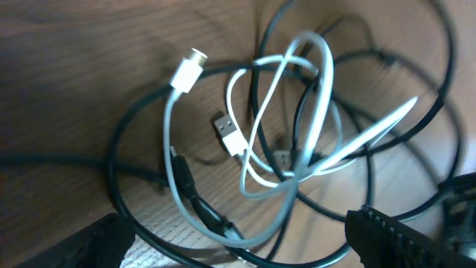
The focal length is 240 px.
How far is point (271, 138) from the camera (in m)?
0.195
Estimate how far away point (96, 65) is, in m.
0.129
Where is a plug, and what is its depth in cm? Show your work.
Position in the image: (235, 144)
Opposite edges: (220, 118), (241, 153)
Apparent span = √((241 − 220)² + (153 − 118)²) = 41 px
Actual span ≈ 2.8 cm
Distance = focal length × actual span ÷ apparent span = 240 × 2.8 ÷ 41 = 16.4 cm
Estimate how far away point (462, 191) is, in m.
0.205
